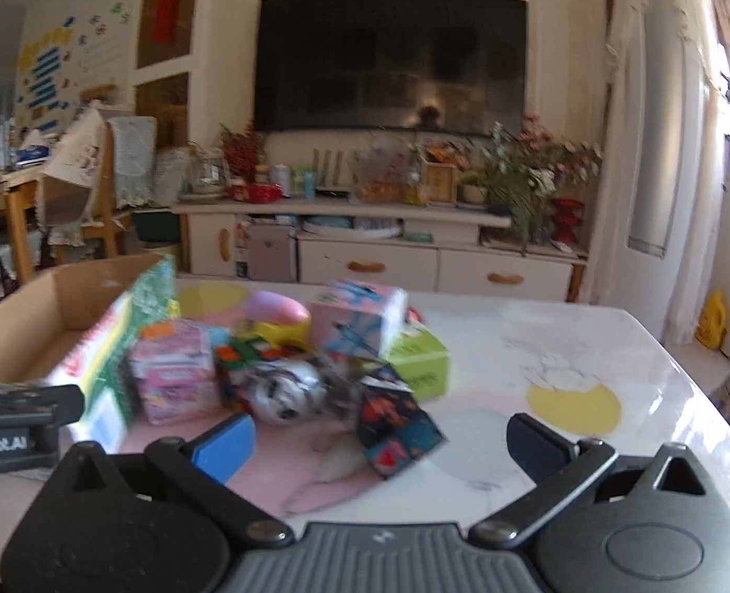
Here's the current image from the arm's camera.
| estimated depth of the green box @ 421,361 | 0.334m |
| the dark folded cube @ 397,421 z-depth | 0.265m |
| viewer distance to the table @ 618,356 | 0.424m |
| the surface at 626,344 depth from viewpoint | 0.452m |
| depth reading for the surface at 646,151 | 1.081m |
| depth to the surface at 661,168 | 1.059m |
| depth reading for the surface at 214,269 | 1.529m |
